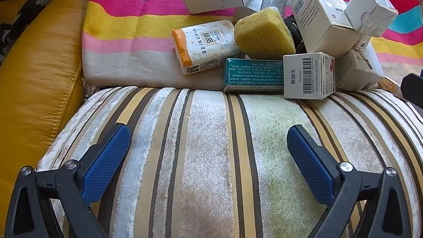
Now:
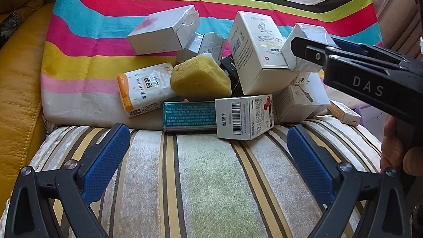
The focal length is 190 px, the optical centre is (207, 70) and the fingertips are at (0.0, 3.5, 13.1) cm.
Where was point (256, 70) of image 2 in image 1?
[324, 28]
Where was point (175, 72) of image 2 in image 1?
[240, 25]
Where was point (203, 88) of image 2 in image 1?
[269, 44]
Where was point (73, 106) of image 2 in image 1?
[119, 65]
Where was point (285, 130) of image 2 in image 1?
[346, 96]
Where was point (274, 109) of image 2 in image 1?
[335, 73]
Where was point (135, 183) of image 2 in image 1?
[200, 144]
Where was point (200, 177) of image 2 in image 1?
[273, 139]
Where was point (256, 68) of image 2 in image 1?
[324, 26]
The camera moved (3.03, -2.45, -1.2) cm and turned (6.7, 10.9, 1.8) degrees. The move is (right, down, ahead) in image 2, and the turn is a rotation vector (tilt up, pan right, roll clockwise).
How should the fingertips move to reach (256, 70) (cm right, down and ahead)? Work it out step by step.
Match in image 1: (324, 28)
Lens distortion: too large to triangulate
Estimated depth ≈ 18.9 cm
Right of the camera ≈ 5.0 cm
Down from the camera ≈ 0.1 cm
Offset = (right, down, depth) − fingertips = (5.0, 0.1, 18.9) − (0.0, 3.5, 13.1) = (5.0, -3.4, 5.8) cm
Between the fingers? no
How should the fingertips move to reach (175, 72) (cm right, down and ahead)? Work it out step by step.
Match in image 1: (240, 25)
Lens distortion: small
Corrected for the turn = (240, 25) rotated by (-6.7, -10.9, -1.8) degrees = (202, 48)
Parallax in x = 202 − 175 = 27 px
Pixels from centre = 202 − 207 = -5 px
Depth = (focal length × move right − pixels from centre × move ahead) ÷ parallax = (190 × 3.03 − (-5) × (-1.2)) ÷ 27 = (575.7 − 6) ÷ 27 = 569.7 ÷ 27 = 21.1 cm
Right of the camera ≈ -3.7 cm
Down from the camera ≈ 0.3 cm
Offset = (right, down, depth) − fingertips = (-3.7, 0.3, 21.1) − (0.0, 3.5, 13.1) = (-3.7, -3.2, 8.0) cm
Between the fingers? no
